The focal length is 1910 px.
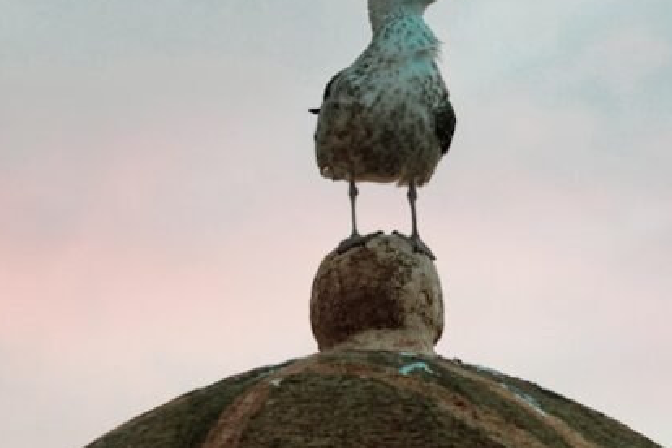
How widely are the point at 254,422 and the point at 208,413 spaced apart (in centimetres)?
32

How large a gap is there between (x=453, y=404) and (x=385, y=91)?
141 inches

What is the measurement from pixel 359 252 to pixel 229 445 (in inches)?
91.5

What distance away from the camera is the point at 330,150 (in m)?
10.3

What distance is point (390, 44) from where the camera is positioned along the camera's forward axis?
410 inches

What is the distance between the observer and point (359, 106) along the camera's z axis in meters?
10.2

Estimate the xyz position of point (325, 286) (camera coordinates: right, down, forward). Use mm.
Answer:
(-48, 289, 8857)

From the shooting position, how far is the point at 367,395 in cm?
680

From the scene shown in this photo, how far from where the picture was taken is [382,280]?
28.6ft

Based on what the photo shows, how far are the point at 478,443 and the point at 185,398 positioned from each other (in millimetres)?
1245

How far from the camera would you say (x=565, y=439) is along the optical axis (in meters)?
7.01

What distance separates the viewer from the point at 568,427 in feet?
23.6

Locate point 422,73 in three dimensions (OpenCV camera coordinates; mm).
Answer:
(470, -813, 10310)

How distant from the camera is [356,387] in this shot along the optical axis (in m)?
6.87

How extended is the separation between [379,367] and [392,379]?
5.3 inches

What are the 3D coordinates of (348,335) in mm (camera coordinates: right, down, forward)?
(56, 506, 8719)

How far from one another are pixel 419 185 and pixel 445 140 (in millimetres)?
298

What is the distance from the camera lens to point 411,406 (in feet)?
22.1
